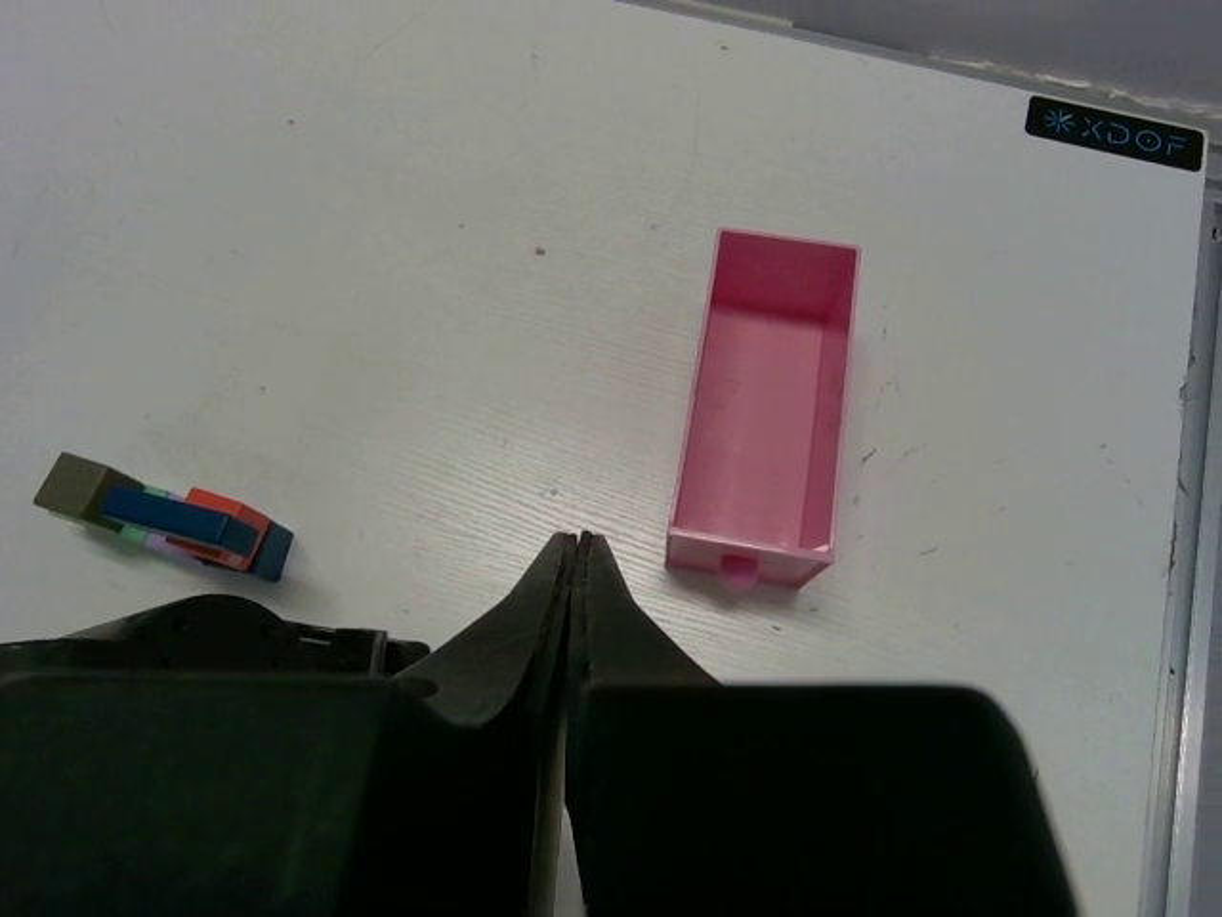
I need the length of the pink tray. Answer: Roughly 17.9 cm.
The red-orange block — depth? Answer: Roughly 36.2 cm.
distance the pink tray at (753, 516) and the red-orange block at (201, 497) Answer: Roughly 28.1 cm.
